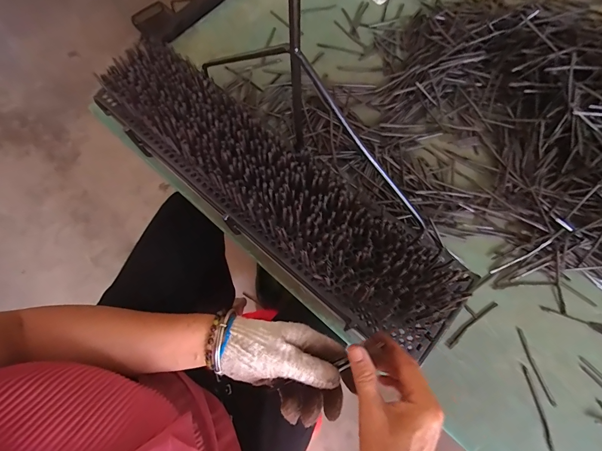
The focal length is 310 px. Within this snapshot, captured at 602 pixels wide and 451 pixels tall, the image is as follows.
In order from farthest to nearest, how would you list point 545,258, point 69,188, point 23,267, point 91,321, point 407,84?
1. point 69,188
2. point 23,267
3. point 407,84
4. point 545,258
5. point 91,321

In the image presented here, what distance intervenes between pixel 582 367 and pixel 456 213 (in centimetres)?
25.7

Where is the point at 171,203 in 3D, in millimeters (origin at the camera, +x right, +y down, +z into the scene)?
(-258, -44, 613)

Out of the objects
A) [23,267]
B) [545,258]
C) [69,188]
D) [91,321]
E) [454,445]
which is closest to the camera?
[91,321]

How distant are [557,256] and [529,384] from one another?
7.26 inches

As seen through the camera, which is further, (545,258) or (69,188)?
(69,188)

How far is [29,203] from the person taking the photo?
1.244m

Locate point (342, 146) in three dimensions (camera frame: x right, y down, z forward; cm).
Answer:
(7.1, -13.5, 52.1)

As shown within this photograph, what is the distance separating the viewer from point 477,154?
1.727 feet

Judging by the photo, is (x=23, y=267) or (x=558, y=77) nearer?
(x=558, y=77)

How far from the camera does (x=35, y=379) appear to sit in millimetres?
249

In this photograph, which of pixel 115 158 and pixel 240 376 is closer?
pixel 240 376

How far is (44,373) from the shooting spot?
0.257m

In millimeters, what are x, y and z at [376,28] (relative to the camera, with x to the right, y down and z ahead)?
(156, -407, 633)

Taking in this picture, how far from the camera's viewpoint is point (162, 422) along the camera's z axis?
10.79 inches

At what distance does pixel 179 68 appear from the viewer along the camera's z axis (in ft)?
1.514

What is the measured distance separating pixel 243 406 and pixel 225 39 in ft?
2.215

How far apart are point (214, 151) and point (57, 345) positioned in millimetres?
270

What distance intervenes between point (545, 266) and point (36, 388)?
24.02 inches

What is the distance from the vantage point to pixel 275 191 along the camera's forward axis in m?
0.385

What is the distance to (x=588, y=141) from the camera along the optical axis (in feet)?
1.533

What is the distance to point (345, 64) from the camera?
1.992 ft

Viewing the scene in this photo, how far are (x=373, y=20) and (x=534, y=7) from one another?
28.7 centimetres
